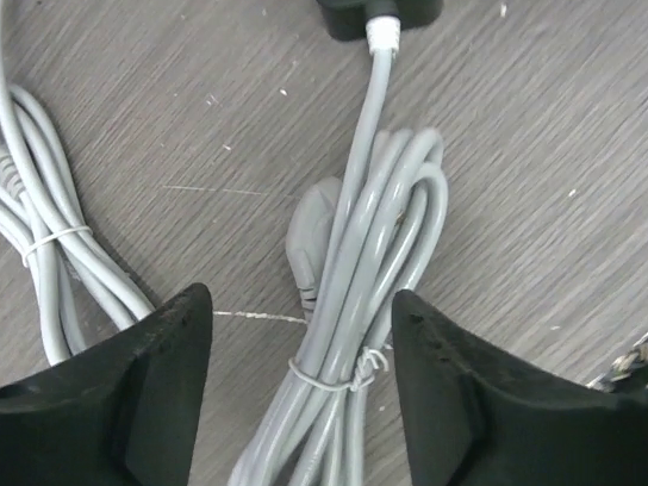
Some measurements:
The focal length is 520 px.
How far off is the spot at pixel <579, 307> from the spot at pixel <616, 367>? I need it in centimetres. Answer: roughly 2.6 centimeters
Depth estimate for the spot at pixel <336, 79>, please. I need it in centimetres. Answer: roughly 21.8 centimeters
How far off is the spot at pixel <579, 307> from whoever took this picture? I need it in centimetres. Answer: roughly 20.2 centimeters
